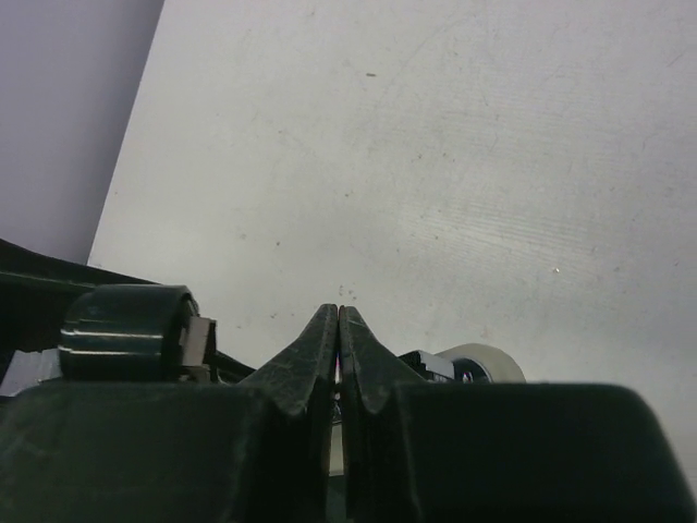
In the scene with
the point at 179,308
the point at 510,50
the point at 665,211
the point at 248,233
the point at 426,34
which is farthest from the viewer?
the point at 248,233

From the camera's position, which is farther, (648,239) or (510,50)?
(510,50)

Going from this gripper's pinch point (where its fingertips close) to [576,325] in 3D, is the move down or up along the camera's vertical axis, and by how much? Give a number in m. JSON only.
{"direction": "down", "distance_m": 0.033}

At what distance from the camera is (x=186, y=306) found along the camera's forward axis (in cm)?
10.4

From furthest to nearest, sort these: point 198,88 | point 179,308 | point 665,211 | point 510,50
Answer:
point 198,88, point 510,50, point 665,211, point 179,308

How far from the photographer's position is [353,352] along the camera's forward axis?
0.324 ft

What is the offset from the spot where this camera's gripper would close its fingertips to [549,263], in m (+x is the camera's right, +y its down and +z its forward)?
(0.171, -0.016, 0.204)

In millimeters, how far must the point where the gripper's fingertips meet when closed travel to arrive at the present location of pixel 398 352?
269

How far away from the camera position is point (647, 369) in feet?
1.028

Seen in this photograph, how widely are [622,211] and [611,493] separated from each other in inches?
14.45

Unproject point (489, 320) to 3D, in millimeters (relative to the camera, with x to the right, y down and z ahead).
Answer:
(124, 53, 369)

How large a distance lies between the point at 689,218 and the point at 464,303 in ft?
0.583

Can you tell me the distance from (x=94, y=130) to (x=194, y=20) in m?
0.231

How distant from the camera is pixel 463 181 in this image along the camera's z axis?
395mm

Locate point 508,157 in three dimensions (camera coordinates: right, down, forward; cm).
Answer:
(14.4, -9.1, 37.9)

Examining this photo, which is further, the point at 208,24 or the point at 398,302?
the point at 208,24

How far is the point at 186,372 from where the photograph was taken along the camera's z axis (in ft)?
0.345

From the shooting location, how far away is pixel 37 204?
24.51 inches

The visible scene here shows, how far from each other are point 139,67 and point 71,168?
20.0 centimetres

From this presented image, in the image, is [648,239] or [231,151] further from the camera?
[231,151]

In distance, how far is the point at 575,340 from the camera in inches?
13.27

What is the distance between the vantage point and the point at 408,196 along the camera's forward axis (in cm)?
41.8

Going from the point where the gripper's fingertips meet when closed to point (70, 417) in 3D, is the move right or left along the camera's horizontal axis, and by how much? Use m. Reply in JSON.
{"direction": "left", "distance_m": 0.018}

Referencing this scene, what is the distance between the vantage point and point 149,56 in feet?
2.102

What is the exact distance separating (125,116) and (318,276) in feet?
1.580

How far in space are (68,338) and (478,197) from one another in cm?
35.4

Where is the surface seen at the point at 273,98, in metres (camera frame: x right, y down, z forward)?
(-0.087, -0.194, 0.515)
